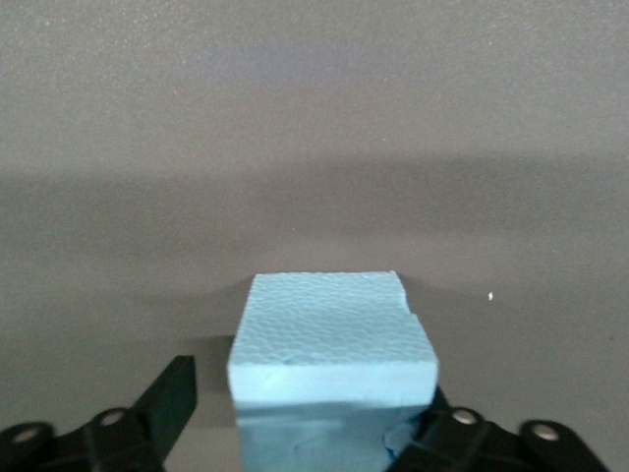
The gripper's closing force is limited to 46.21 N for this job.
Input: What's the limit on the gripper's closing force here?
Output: The closing force is limited to 46.21 N.
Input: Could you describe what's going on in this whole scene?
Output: A light blue block with a dimpled top sits on a plain grey surface, between the two black fingers of a gripper. Soft bands of shadow cross the surface behind it, and there is a tiny white speck off to the right.
Input: Find the distance between the blue block at 334,324 and the camera. [centimetres]
Output: 11.7
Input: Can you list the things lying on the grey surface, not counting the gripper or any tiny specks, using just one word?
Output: Block
Input: Estimate how far from the lens pixel 218,60 is. [centimetres]
Output: 12.6
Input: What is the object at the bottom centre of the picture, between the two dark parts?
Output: A light blue foam-like block
Input: Less than 26 cm between the lens and pixel 83,125? True or false?
Output: true
